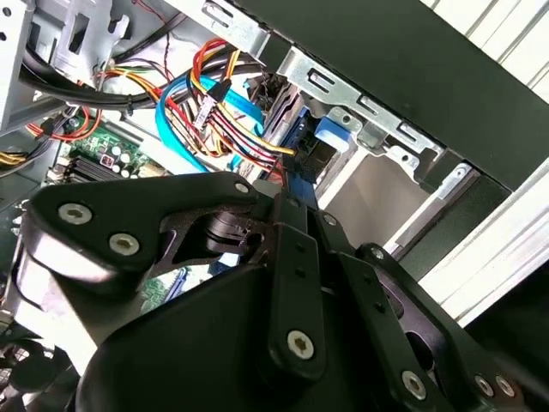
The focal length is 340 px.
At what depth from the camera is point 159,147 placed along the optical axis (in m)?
0.32

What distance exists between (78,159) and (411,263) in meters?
0.29

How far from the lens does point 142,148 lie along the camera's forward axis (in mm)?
315

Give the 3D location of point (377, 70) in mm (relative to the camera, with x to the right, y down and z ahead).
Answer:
(41, -52, 132)

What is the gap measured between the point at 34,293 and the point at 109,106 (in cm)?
20.8

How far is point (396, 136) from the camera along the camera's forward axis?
0.489 feet

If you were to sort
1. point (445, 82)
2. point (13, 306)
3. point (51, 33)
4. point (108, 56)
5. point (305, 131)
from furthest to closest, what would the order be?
point (51, 33)
point (108, 56)
point (305, 131)
point (445, 82)
point (13, 306)

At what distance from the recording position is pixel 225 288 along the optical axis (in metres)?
0.08

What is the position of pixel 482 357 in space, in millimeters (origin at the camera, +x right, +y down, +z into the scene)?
(56, 41, 90)

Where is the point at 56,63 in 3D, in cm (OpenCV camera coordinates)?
(-15.3, -9.9, 23.7)

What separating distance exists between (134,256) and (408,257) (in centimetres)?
14.5

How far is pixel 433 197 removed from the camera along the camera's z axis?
0.541 feet

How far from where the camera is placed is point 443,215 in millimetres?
163

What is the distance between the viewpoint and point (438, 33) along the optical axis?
126mm

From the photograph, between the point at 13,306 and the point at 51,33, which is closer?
the point at 13,306

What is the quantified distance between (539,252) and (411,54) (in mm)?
369

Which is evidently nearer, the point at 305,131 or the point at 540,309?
the point at 305,131

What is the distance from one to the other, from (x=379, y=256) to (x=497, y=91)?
0.276 feet

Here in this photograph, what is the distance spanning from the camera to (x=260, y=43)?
0.435ft

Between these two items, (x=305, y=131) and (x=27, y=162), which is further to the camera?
(x=27, y=162)

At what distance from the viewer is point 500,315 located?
1.319 feet

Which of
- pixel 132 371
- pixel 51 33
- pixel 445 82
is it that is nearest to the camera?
pixel 132 371

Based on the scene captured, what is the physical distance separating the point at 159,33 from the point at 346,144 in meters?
0.21
